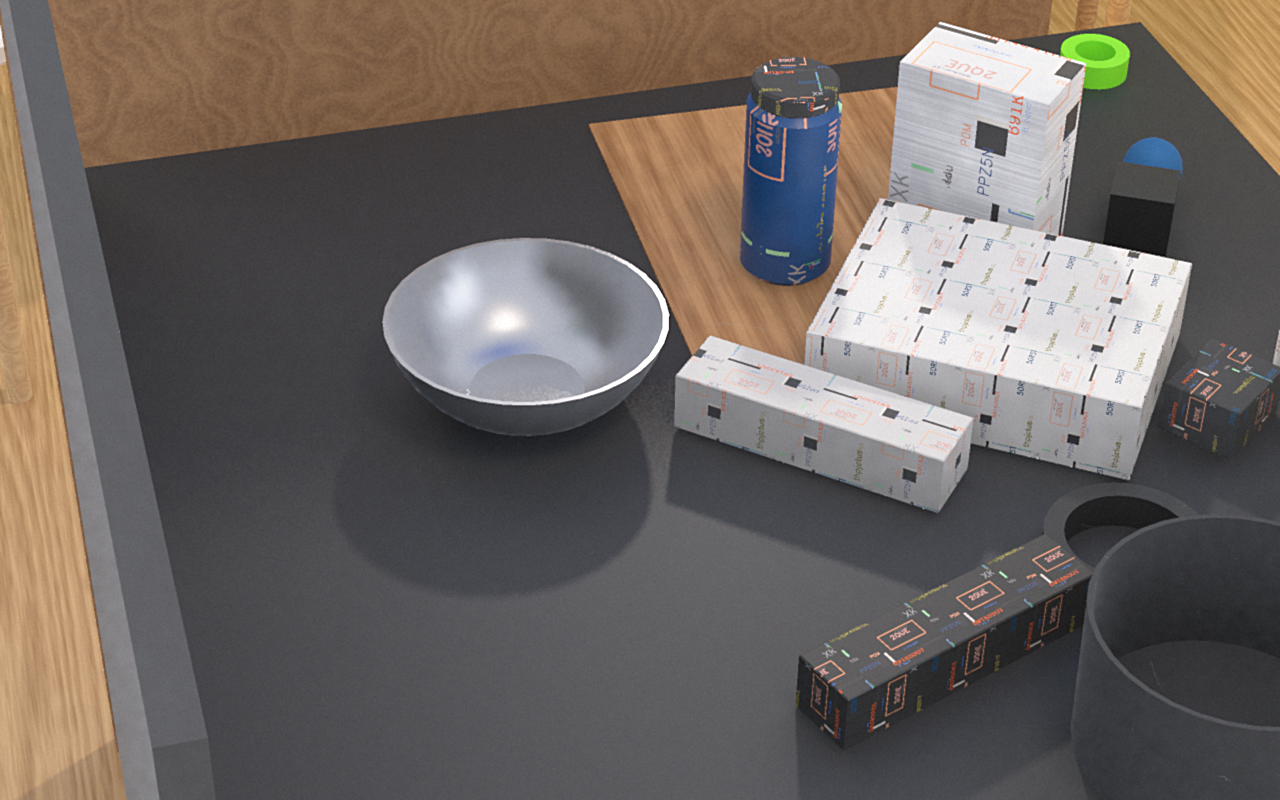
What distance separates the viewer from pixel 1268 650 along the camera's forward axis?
4.750 ft

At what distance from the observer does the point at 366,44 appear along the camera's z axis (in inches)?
81.28

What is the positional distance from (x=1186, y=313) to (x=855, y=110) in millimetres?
333

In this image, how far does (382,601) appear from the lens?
1480mm

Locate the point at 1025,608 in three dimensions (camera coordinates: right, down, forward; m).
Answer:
(0.218, 0.118, 1.424)

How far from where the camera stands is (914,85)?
168.8 centimetres

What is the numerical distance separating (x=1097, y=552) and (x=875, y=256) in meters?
0.263

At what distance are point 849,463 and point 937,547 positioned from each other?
0.257ft

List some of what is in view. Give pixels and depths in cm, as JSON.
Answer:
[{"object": "block", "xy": [1141, 208], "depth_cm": 175.9}]

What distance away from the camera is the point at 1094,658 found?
1332mm

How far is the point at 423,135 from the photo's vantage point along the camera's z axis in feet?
6.207

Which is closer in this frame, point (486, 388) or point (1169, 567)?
point (1169, 567)

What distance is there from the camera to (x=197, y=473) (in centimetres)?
157.2

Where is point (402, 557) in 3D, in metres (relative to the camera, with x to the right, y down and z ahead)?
(-0.143, 0.095, 1.512)

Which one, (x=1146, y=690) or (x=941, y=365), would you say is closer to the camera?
(x=1146, y=690)

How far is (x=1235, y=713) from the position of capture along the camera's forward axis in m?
1.410

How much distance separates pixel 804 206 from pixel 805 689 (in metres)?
0.413

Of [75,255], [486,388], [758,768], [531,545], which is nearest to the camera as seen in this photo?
[75,255]
